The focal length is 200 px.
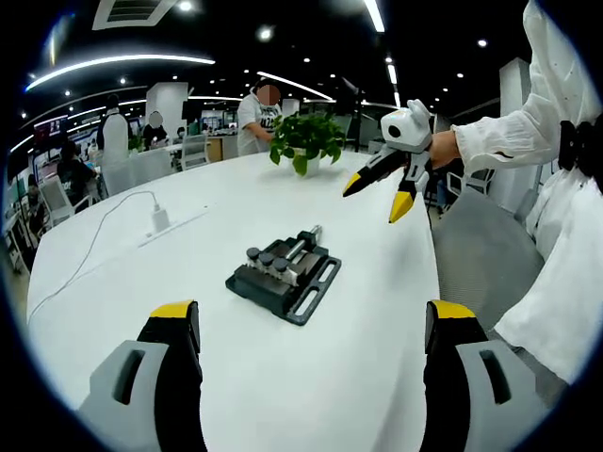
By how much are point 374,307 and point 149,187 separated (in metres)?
0.973

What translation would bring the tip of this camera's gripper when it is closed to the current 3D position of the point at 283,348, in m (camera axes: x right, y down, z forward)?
(-0.033, 0.092, 0.079)

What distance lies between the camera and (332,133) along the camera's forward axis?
770mm

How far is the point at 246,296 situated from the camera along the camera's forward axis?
0.833 feet

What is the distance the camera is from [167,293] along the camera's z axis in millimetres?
238

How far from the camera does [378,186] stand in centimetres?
82.0

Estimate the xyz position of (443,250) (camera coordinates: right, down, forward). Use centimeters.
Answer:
(30.7, 7.1, 37.3)

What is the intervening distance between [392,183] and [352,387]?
36.24 inches

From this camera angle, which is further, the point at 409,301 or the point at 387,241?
the point at 387,241

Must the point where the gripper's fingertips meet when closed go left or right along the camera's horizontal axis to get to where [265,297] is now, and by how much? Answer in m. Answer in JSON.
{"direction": "left", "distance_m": 0.058}

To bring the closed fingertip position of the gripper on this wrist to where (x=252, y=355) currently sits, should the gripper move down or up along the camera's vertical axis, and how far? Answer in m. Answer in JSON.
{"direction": "down", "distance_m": 0.096}

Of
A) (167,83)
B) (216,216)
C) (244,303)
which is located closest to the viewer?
(244,303)

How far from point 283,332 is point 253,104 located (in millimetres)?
1747

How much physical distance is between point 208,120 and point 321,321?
22.044ft

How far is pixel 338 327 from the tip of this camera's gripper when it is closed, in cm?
14.1

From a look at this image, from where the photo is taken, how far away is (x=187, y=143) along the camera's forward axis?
2.517 metres

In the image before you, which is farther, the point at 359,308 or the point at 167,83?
the point at 167,83

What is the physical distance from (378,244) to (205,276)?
34.6cm

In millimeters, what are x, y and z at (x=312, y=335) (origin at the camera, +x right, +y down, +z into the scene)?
(5, 142, 214)

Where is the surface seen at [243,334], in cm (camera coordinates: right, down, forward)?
(-7.9, 14.1, 20.6)

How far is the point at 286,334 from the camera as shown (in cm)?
21.3

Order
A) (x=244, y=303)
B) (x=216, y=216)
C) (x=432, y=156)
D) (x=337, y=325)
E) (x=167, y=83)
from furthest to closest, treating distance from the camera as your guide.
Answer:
1. (x=167, y=83)
2. (x=216, y=216)
3. (x=432, y=156)
4. (x=244, y=303)
5. (x=337, y=325)

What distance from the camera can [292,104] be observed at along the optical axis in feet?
17.144

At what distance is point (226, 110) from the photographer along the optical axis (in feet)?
17.625

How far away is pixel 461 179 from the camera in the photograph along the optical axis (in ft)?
5.837

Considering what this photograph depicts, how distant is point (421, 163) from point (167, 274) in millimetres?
457

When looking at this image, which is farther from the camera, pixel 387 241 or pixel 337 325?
pixel 387 241
